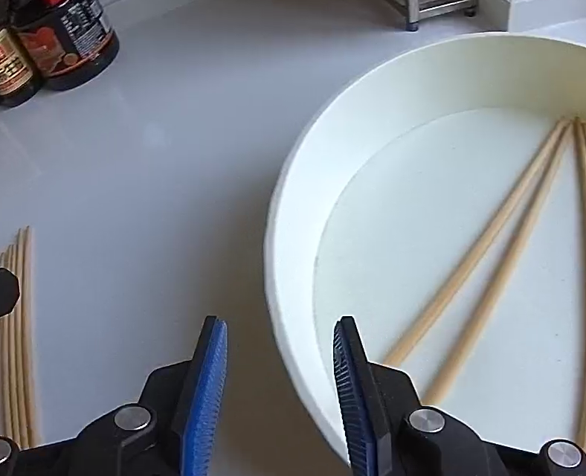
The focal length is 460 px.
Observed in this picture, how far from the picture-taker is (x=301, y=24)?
440 millimetres

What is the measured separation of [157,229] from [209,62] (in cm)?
20.0

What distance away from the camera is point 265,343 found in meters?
0.260

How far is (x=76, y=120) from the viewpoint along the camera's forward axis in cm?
42.3

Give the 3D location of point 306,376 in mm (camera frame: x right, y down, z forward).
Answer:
(5, 52, 166)

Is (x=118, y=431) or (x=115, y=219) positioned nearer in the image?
(x=118, y=431)

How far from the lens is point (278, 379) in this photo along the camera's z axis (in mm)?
247

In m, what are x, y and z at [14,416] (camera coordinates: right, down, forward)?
(-0.188, 0.122, 0.252)

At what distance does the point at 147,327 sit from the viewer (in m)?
0.279

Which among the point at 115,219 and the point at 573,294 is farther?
the point at 115,219

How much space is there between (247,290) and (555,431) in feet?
0.640

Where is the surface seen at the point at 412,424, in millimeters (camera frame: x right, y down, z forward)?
(22, 34, 77)

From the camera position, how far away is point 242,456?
0.741 feet

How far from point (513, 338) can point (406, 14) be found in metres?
0.320

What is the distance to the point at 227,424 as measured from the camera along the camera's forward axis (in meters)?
0.237

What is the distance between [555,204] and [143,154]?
1.040 feet

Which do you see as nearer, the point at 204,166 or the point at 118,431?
the point at 118,431

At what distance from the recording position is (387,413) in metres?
0.083

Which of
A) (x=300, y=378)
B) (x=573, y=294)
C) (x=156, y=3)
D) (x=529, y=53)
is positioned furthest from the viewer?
(x=156, y=3)

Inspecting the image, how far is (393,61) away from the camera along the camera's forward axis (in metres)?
0.252

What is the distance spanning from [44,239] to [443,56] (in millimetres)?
332

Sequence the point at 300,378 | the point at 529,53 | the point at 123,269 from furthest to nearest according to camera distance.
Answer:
the point at 123,269 → the point at 529,53 → the point at 300,378

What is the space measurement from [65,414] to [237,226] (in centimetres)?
17.3
